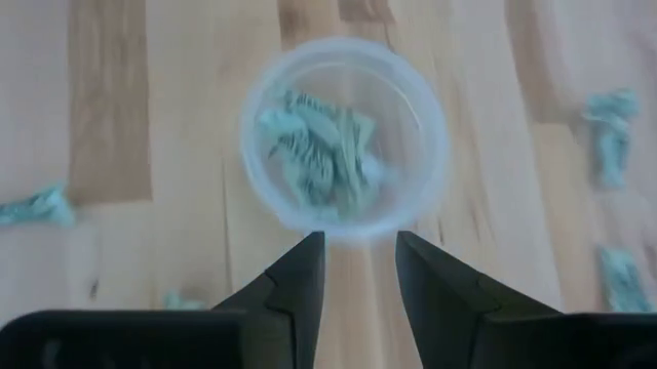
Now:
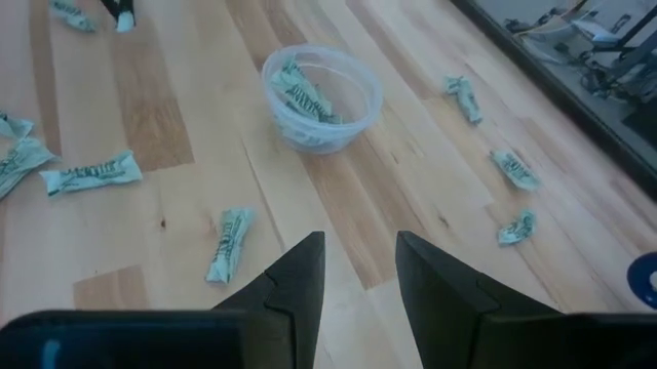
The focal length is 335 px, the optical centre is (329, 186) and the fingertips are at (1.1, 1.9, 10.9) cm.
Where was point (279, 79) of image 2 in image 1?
[272, 120]
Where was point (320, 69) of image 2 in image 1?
[366, 73]
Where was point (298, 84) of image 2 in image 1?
[301, 129]
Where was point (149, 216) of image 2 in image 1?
[79, 276]
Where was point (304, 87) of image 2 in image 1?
[313, 130]
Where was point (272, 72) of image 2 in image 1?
[263, 107]
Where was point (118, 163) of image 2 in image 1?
[43, 199]
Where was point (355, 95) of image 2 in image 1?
[410, 125]
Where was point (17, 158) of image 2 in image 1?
out of view
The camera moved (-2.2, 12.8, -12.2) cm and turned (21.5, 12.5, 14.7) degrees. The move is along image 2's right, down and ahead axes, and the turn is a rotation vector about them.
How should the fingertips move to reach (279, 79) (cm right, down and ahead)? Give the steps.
In image 1: (272, 120)
Lens distortion: small
Corrected for the turn = (272, 120) rotated by (-21.5, -12.5, -14.7) degrees = (192, 274)
Disparity in y = 274 - 79 = 195 px
Pixels from centre = 274 - 186 = 88 px
Depth = (focal length * move down - pixels from centre * move ahead) / disparity = (335 * 12.8 - 88 * (-12.2)) / 195 = (4288 - (-1073.6)) / 195 = 5361.6 / 195 = 27.5 cm
Right of the camera = (x - centre x) * depth / focal length = (279 - 329) * 27.5 / 335 = -4.1 cm
Down from the camera = (y - centre y) * depth / focal length = (79 - 186) * 27.5 / 335 = -8.8 cm
Offset = (right, down, depth) - fingertips = (-4.1, -8.8, 27.5) - (1.1, 1.9, 10.9) = (-5.2, -10.7, 16.6) cm
Would the fingertips close on that exact spot? no
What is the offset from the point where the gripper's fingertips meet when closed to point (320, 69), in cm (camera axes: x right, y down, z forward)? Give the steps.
In image 1: (366, 73)
Lens distortion: small
Corrected for the turn = (366, 73) rotated by (-21.5, -12.5, -14.7) degrees = (280, 206)
Disparity in y = 206 - 69 = 137 px
Pixels from centre = 206 - 186 = 20 px
Depth = (focal length * move down - pixels from centre * move ahead) / disparity = (335 * 12.8 - 20 * (-12.2)) / 137 = (4288 - (-244)) / 137 = 4532 / 137 = 33.1 cm
Right of the camera = (x - centre x) * depth / focal length = (320 - 329) * 33.1 / 335 = -0.9 cm
Down from the camera = (y - centre y) * depth / focal length = (69 - 186) * 33.1 / 335 = -11.6 cm
Offset = (right, down, depth) - fingertips = (-0.9, -11.6, 33.1) - (1.1, 1.9, 10.9) = (-2.0, -13.5, 22.2) cm
Would the fingertips close on that exact spot? no
